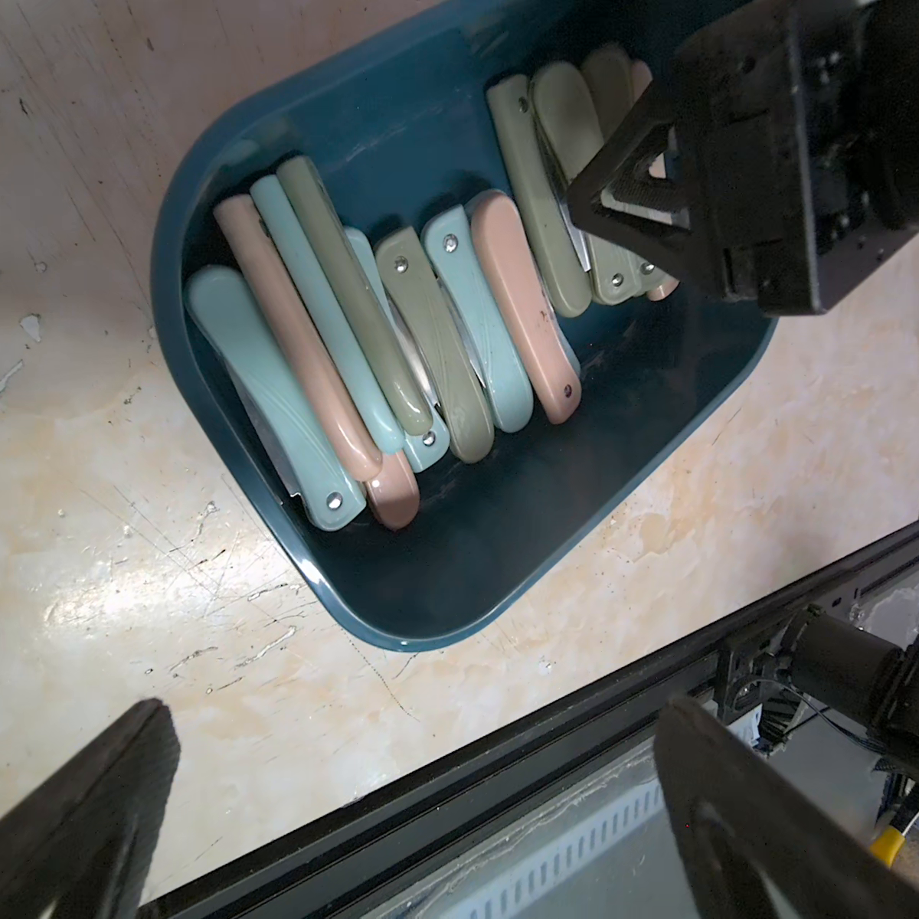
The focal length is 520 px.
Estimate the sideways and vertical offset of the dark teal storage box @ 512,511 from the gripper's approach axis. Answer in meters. Right by 0.043 meters, then down by 0.028 meters
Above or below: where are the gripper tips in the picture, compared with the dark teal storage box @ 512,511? Below
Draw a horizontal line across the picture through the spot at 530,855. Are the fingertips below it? No
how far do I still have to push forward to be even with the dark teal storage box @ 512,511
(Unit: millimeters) Approximately 113 millimeters
